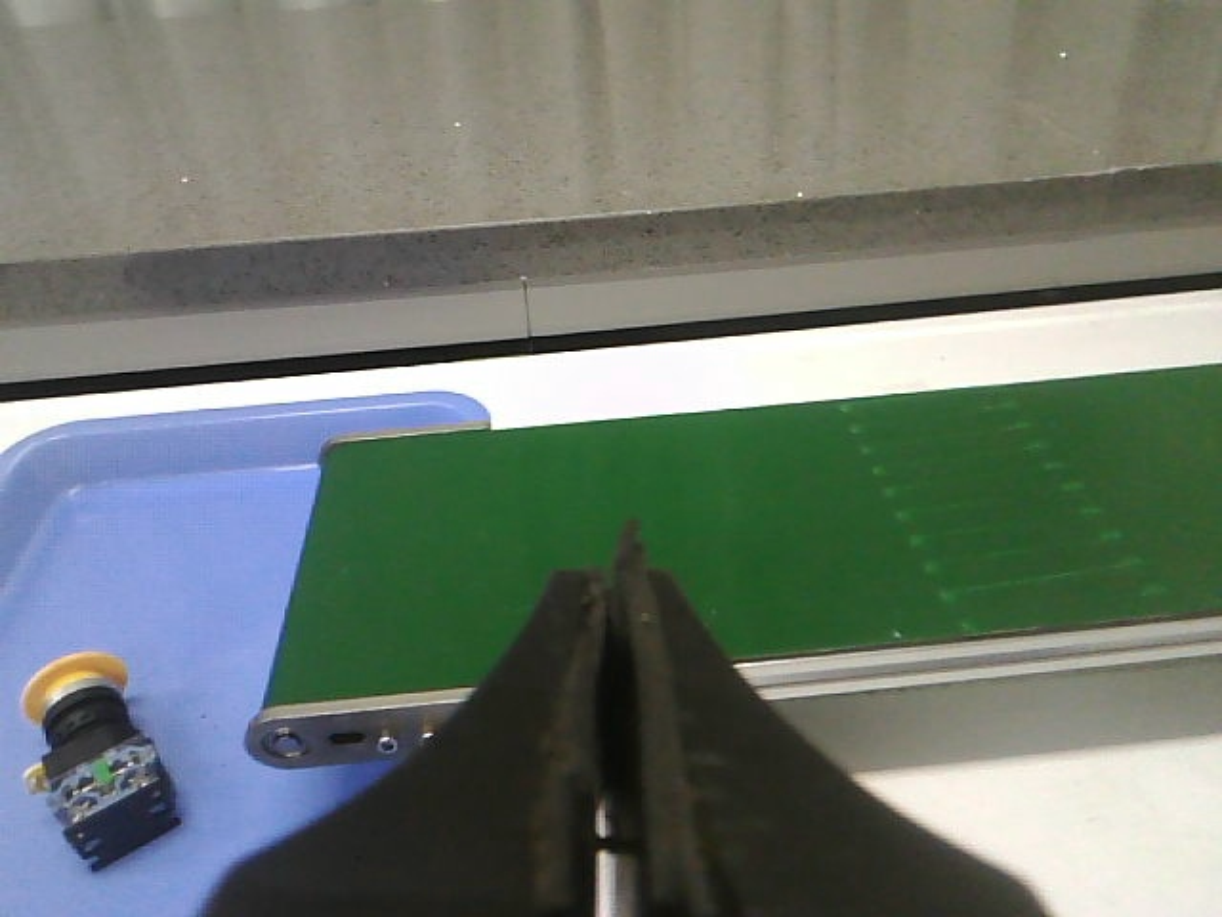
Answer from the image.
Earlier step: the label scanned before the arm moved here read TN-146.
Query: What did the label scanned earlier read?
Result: TN-146
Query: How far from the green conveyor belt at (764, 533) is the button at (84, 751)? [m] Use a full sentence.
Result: The straight-line distance between the button at (84, 751) and the green conveyor belt at (764, 533) is 0.269 m.
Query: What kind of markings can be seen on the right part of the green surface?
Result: It has faint, lighter green lines and small marks arranged in rows.
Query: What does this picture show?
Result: A dark gripper points toward a green conveyor belt that overlaps a blue tray, where a yellow-topped push-button switch lies.
